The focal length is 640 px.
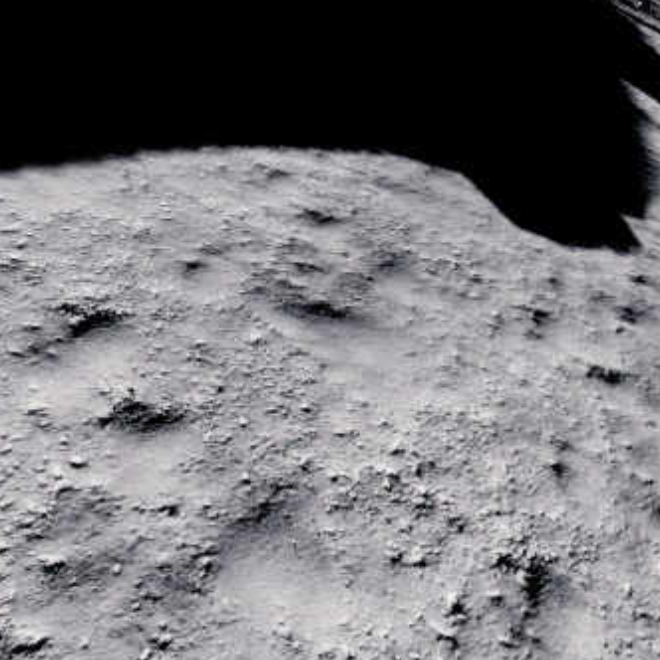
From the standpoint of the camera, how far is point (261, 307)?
6.55m

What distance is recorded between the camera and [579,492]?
21.0 ft

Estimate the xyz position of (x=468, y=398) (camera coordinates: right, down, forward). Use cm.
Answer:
(142, 65, 679)

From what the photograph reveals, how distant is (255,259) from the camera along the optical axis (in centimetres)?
710

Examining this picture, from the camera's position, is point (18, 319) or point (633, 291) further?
point (633, 291)

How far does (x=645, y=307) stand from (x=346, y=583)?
314 inches

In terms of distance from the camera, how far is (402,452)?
5865mm

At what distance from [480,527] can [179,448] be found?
251 centimetres

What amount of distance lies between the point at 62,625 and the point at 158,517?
832 mm

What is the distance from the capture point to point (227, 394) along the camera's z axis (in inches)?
219

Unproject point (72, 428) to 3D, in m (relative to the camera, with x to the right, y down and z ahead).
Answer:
(-1.84, 0.66, 4.76)

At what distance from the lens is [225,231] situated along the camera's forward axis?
23.9 feet

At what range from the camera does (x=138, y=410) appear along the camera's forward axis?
16.7ft

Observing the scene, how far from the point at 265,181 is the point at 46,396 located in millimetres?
4583

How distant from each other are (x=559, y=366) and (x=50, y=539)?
19.4ft

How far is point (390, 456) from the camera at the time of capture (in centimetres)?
578

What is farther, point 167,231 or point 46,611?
point 167,231

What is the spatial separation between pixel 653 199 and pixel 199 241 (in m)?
13.4

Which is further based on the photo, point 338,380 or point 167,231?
point 167,231

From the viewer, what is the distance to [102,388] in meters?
5.09

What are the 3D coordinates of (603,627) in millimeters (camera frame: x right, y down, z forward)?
(2069, 2179, 5343)

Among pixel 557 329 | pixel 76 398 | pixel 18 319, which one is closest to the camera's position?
pixel 76 398

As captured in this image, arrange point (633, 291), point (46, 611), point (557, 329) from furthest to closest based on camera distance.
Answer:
point (633, 291) → point (557, 329) → point (46, 611)
